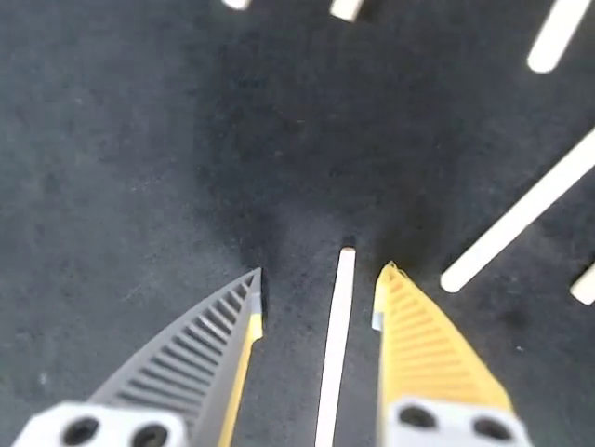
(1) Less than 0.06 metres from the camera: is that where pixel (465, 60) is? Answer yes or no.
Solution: No
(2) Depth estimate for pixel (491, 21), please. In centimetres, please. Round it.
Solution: Estimated at 10 centimetres.
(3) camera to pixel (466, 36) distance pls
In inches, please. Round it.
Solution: The camera is 4 inches from pixel (466, 36).
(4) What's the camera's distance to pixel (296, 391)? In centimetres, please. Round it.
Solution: Around 15 centimetres.
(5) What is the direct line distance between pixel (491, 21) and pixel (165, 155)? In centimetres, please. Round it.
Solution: Roughly 9 centimetres in a straight line.
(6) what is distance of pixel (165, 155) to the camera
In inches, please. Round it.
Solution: 5 inches, roughly.
